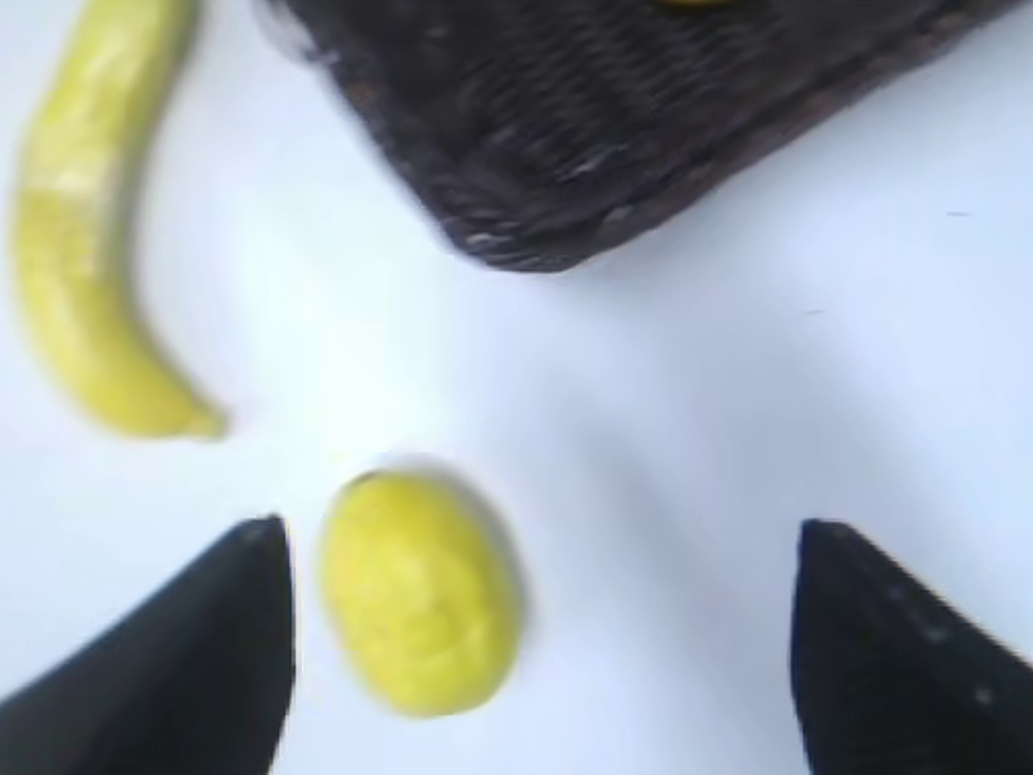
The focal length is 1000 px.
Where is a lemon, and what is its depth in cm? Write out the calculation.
Location: (419, 588)
Edges: (386, 469), (456, 714)
Span in pixels = sqrt((456 - 386)^2 + (714 - 469)^2) = 255 px
Actual span: about 8.7 cm
Depth = focal length * actual span / span in pixels = 1000 * 8.7 / 255 = 34.1 cm
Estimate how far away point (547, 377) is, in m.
0.381
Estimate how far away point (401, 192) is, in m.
0.387
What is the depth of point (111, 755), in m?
0.073
